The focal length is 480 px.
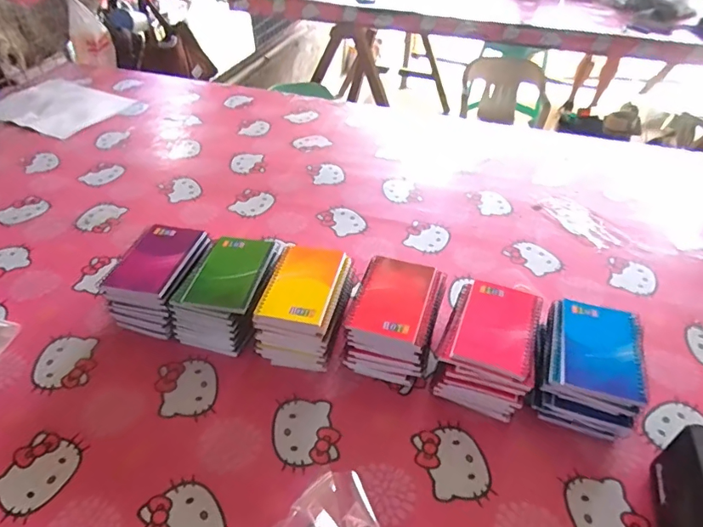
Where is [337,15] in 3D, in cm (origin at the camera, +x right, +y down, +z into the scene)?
(-6.0, -103.5, 200.5)

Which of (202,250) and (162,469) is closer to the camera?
(162,469)

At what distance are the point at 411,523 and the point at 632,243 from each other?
60.2cm

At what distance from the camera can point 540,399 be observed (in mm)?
551

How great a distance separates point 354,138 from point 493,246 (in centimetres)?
44.6

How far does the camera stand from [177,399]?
56.3cm

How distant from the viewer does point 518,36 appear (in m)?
1.76

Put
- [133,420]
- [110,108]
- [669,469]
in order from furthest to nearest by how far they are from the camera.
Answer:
[110,108], [133,420], [669,469]

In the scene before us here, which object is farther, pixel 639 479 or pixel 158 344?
pixel 158 344

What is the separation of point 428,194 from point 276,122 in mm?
427

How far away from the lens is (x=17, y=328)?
63.5 centimetres

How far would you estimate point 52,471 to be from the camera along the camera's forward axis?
49.9cm

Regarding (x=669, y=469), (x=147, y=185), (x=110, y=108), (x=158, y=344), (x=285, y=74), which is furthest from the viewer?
(x=285, y=74)

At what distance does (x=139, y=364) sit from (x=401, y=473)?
1.128 ft

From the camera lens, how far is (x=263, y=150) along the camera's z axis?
1.01 m

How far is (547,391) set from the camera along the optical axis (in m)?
0.53

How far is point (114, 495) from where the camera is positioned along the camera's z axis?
48.1cm

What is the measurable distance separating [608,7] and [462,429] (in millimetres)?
2219

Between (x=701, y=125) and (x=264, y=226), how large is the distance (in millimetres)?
2214

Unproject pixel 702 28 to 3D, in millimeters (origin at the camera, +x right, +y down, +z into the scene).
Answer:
(1285, -861, 1758)

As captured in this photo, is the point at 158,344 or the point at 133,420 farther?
the point at 158,344

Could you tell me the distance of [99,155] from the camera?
979 millimetres

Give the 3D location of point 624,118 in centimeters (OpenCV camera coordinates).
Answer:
(120.6, -64.1, 212.3)
